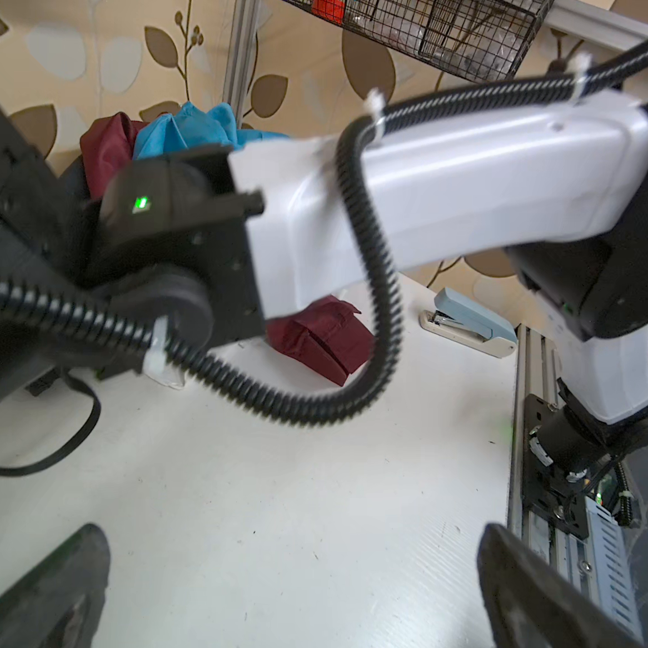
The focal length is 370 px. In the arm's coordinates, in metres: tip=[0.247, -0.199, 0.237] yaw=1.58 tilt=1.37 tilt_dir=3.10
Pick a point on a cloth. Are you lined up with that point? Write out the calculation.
Cloth: pixel (320, 337)
Where the gripper would land if it went straight down: below the picture
Offset right in the picture ≈ 0.081 m
Offset up in the picture ≈ 0.306 m
Picture right, in the arm's axes = (cos(yaw), sin(yaw)) = (cos(1.58), sin(1.58)) = (-0.009, 1.000)
Picture up, in the arm's axes = (-sin(yaw), cos(yaw)) = (-1.000, -0.009)
Move = offset right × picture right + offset up × picture up = 0.081 × (-0.009, 1.000) + 0.306 × (-1.000, -0.009) = (-0.307, 0.078) m
Target = tip + move = (0.247, -0.199) + (-0.307, 0.078) = (-0.060, -0.121) m
Length of the move = √((-0.307)² + 0.078²) = 0.317 m
Lined up (within 0.02 m)? 0.317 ≥ 0.02, so no
